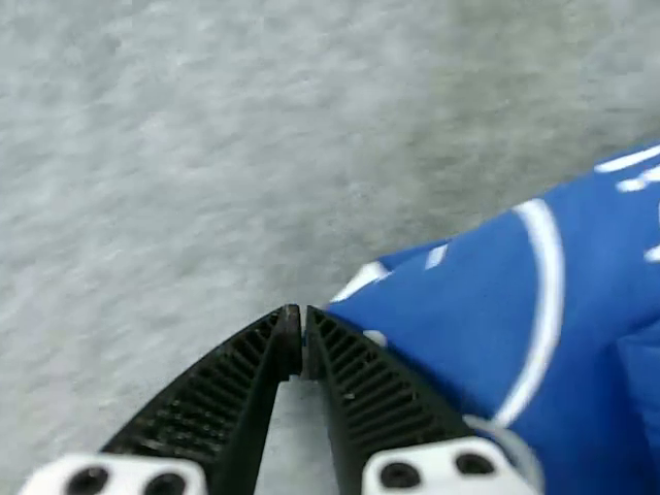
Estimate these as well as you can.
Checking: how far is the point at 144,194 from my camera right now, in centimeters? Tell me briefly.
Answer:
The point at 144,194 appears at a camera distance of 14.4 centimetres.
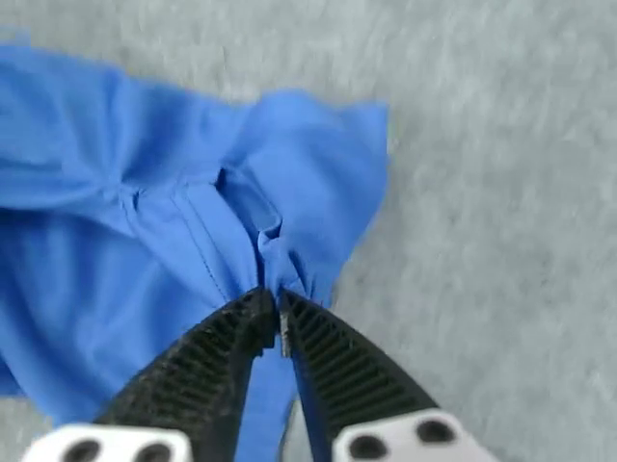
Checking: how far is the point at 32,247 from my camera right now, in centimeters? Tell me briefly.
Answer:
The point at 32,247 appears at a camera distance of 21.3 centimetres.
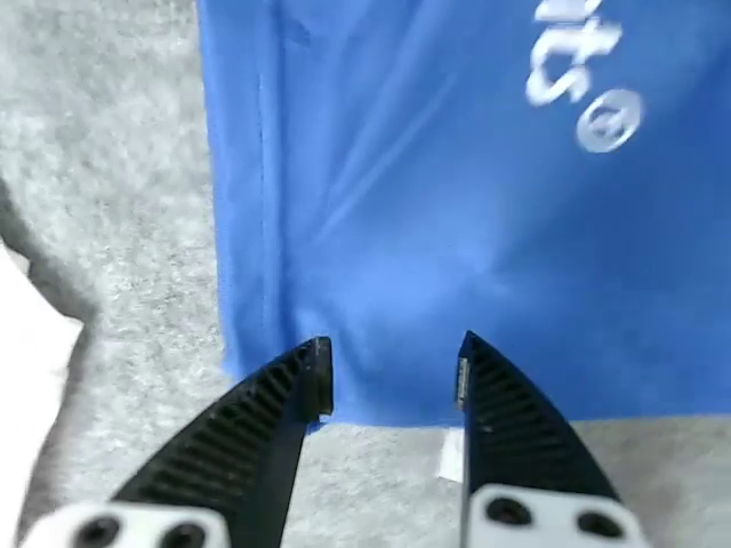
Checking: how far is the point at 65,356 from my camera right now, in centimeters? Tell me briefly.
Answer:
The point at 65,356 appears at a camera distance of 15.9 centimetres.
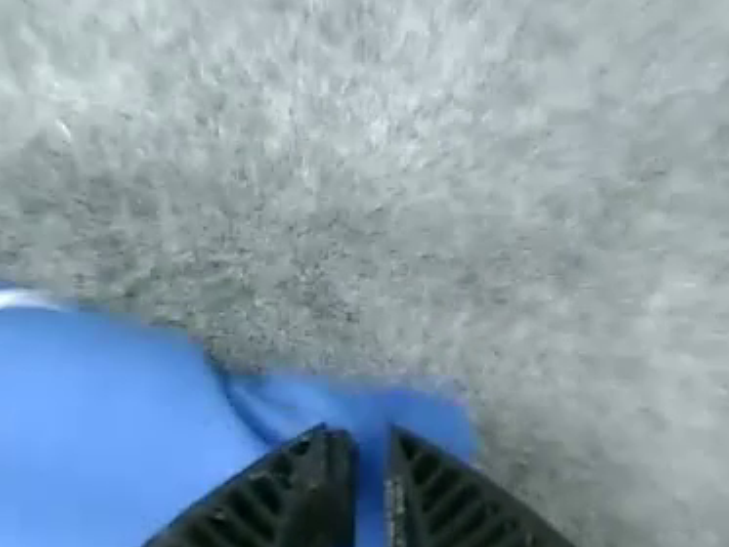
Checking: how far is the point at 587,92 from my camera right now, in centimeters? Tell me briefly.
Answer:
The point at 587,92 appears at a camera distance of 17.5 centimetres.
